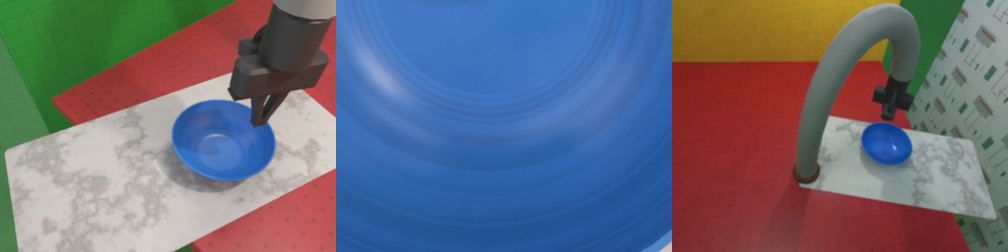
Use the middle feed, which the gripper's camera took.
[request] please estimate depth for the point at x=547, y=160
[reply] 20.1 cm
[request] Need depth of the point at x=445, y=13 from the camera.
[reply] 20.1 cm
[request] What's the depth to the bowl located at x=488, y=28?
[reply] 20.1 cm
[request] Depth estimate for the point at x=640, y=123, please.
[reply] 18.6 cm
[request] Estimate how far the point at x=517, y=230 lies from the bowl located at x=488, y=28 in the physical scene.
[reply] 7.2 cm
